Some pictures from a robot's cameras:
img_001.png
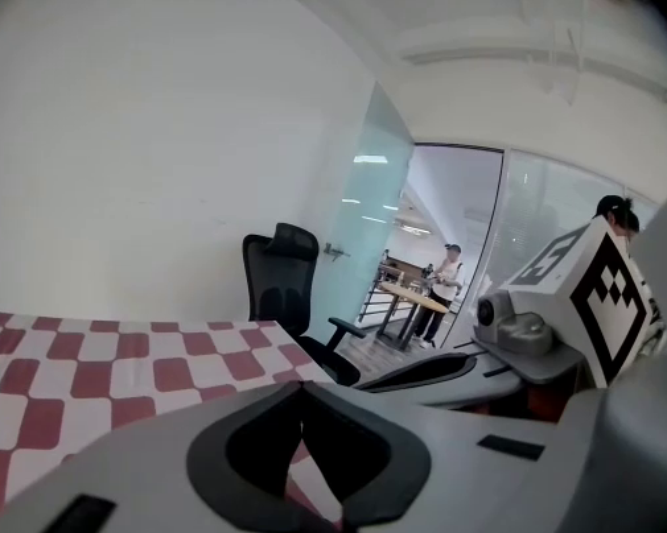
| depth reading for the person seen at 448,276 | 3.08 m |
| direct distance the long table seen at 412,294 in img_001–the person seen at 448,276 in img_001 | 0.91 m |
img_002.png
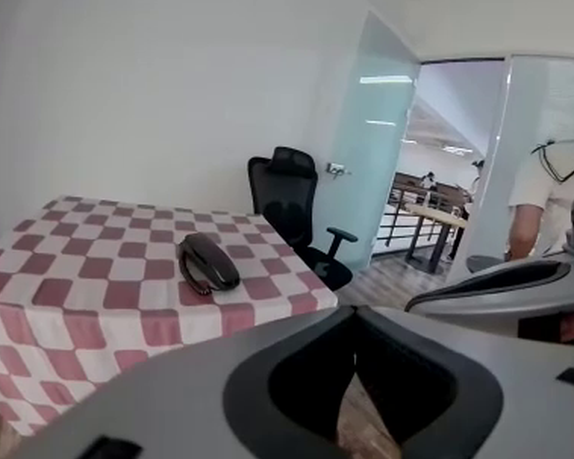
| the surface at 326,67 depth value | 1.40 m |
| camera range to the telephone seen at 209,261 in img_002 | 0.50 m |
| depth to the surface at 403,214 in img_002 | 3.02 m |
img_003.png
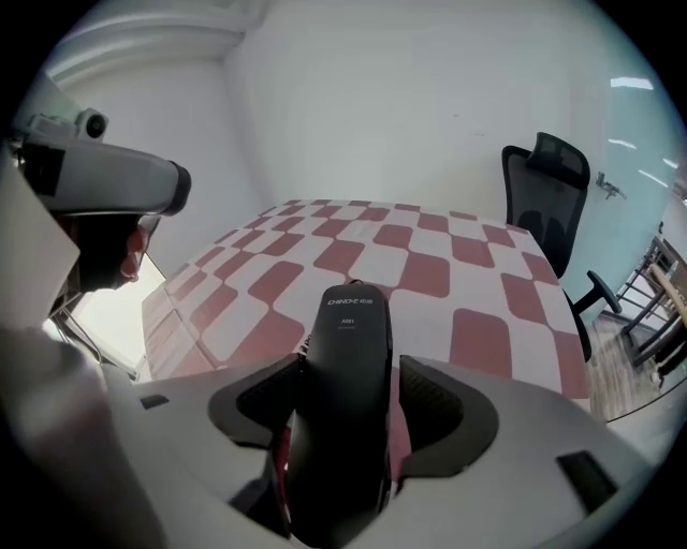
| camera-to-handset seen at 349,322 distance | 0.11 m |
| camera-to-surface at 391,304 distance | 0.18 m |
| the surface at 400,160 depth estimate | 0.74 m |
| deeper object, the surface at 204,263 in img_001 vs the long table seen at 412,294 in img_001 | The long table seen at 412,294 in img_001 |
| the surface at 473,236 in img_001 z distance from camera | 2.87 m |
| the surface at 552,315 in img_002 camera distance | 0.05 m |
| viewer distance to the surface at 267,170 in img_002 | 1.43 m |
